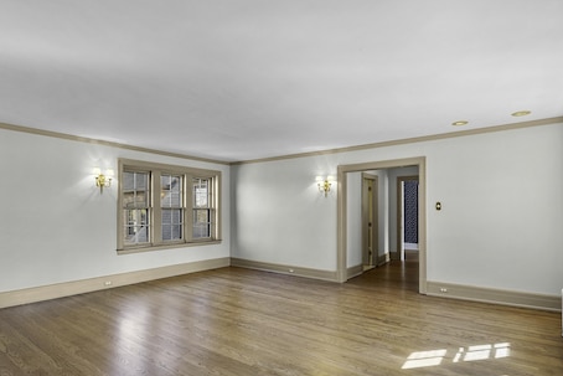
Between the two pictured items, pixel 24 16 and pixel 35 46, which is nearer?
pixel 24 16

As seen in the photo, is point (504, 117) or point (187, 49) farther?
point (504, 117)

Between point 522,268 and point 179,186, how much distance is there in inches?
240

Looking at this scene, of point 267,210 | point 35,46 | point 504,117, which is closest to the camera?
point 35,46

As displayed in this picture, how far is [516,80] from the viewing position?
10.4 ft

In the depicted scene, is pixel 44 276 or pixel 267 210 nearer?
pixel 44 276

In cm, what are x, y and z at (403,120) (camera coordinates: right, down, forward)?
(158, -86, 449)

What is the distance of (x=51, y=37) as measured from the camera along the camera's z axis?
2.37 m

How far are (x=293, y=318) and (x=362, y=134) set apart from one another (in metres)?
2.87

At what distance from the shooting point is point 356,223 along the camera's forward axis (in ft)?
23.3

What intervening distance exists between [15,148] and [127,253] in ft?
7.64

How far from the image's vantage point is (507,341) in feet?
11.1

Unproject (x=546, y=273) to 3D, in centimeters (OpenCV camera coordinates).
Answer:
(344, 112, 443)

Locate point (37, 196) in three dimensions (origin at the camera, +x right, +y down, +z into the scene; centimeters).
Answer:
(-355, 14, 492)

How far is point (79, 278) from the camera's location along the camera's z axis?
5.30 metres

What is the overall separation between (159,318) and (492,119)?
16.1 ft

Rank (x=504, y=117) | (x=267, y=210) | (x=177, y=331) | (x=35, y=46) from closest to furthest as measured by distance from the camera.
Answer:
(x=35, y=46)
(x=177, y=331)
(x=504, y=117)
(x=267, y=210)

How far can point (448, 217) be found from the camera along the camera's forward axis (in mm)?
5186

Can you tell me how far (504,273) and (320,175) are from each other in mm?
3324

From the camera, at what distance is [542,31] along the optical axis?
233cm

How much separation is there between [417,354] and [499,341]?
37.9 inches

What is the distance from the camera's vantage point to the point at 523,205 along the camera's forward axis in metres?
4.61

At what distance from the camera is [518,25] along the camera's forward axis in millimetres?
2250
